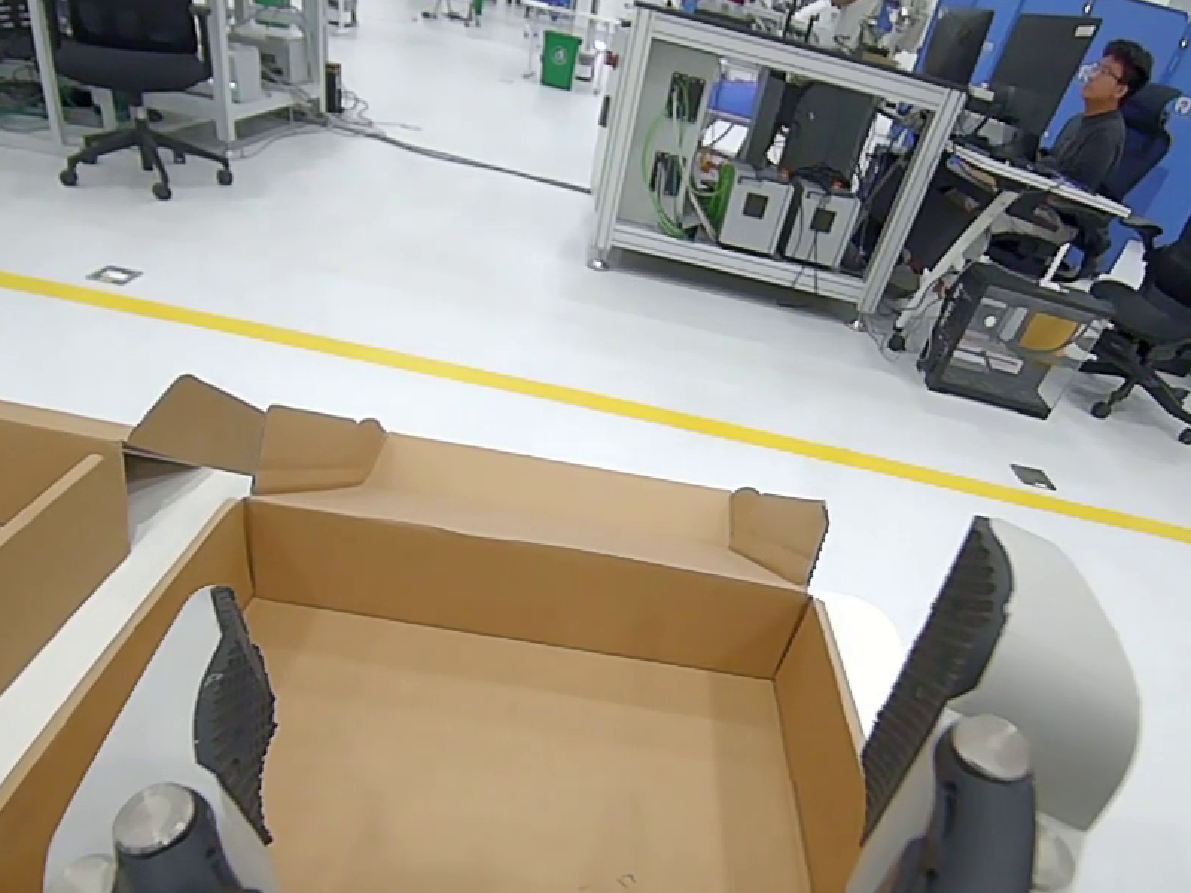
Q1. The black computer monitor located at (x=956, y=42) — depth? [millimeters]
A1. about 2863 mm

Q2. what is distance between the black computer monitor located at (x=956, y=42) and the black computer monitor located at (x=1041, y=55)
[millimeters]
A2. about 681 mm

